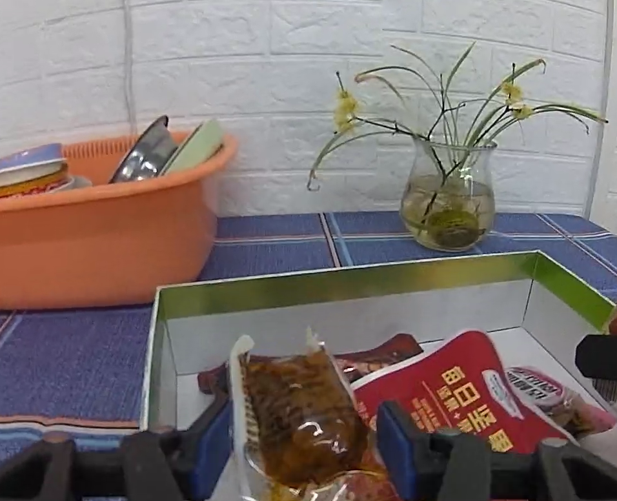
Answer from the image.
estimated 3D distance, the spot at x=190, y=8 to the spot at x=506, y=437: 56.1 cm.
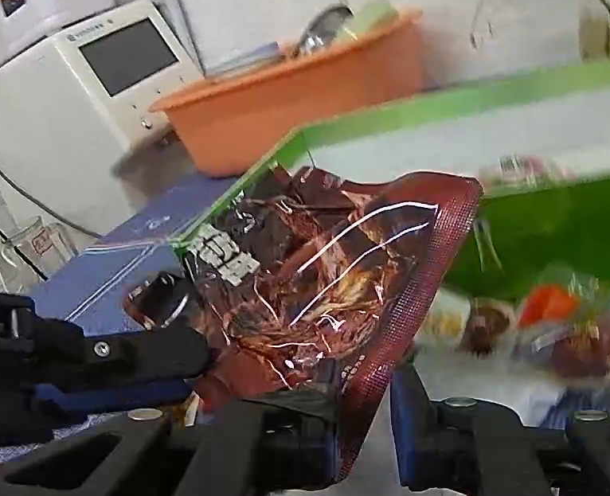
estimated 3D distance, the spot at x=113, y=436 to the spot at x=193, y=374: 10.5 cm.
